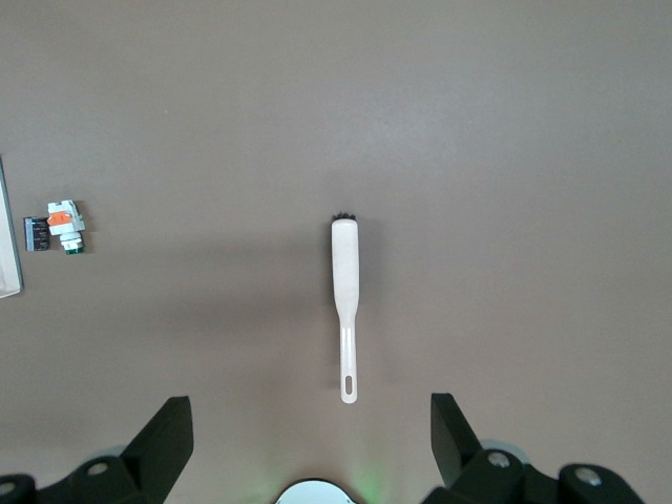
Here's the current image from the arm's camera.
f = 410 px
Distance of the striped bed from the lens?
Striped bed not found.
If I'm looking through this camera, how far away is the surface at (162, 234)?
655 mm.
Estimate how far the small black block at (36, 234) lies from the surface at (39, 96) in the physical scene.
213 mm.
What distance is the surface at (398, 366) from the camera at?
692 mm.
